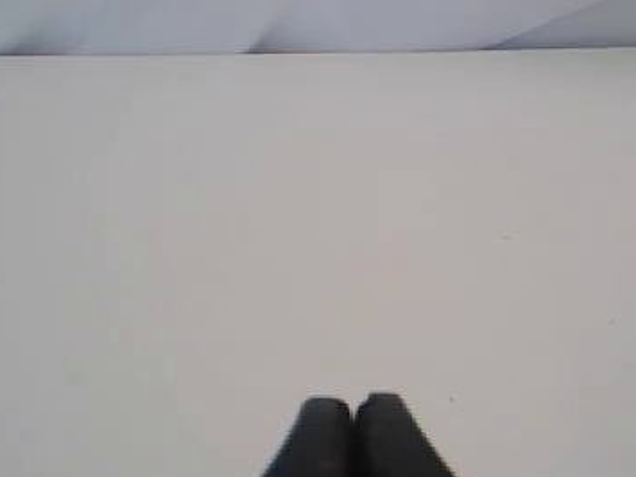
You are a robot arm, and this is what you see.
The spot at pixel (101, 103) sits 26.2 inches from the camera.
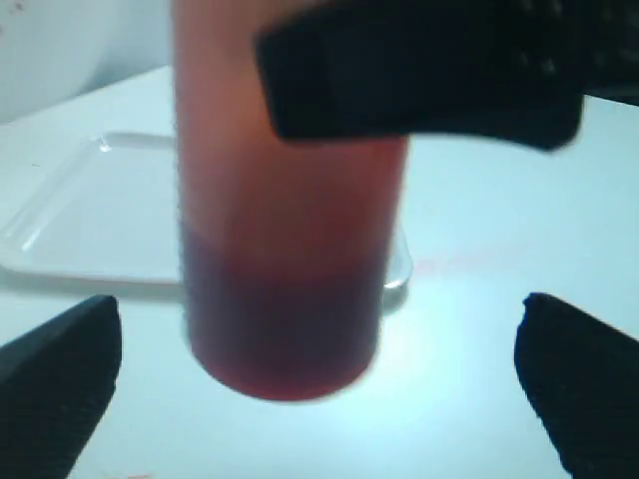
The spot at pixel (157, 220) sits 14.1 inches from the camera.
